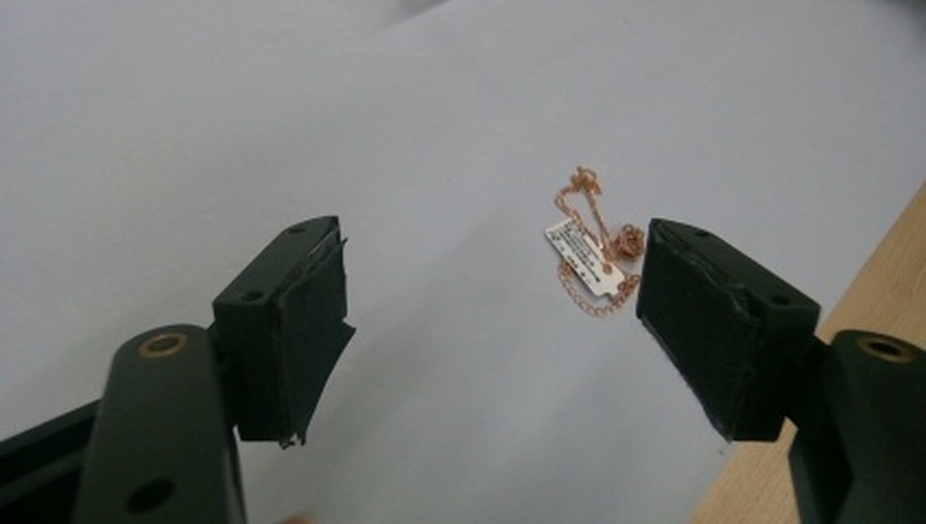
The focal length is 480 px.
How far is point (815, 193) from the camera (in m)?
0.209
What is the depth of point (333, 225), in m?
0.100
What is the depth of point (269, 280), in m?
0.078
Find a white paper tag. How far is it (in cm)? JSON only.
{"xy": [571, 241], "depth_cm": 17.1}
